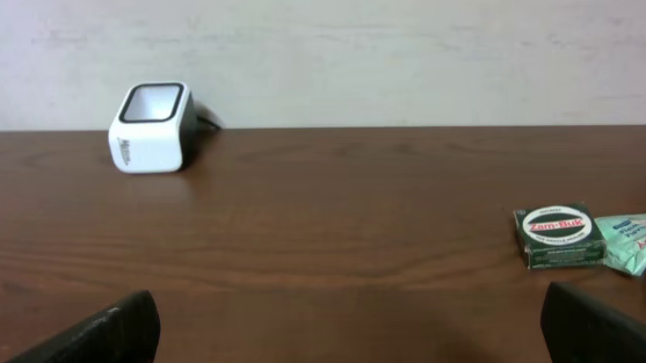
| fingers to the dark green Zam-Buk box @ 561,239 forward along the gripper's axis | 0.213 m |
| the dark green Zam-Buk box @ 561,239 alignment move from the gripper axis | 0.193 m to the right and 0.112 m down |
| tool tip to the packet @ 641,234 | 0.365 m |
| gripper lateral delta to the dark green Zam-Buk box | 0.193 m to the right |
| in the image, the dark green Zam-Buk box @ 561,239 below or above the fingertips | above |
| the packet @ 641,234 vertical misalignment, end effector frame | 0.111 m down |
